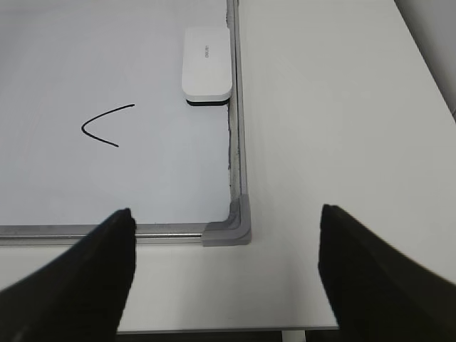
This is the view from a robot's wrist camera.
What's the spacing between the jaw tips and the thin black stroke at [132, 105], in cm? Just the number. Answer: 35.1
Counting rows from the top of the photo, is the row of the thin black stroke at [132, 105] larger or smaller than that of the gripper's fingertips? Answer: smaller
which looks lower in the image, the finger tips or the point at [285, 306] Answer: the point at [285, 306]
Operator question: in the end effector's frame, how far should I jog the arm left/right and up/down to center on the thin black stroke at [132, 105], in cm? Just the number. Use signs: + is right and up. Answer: -11.2, -4.8
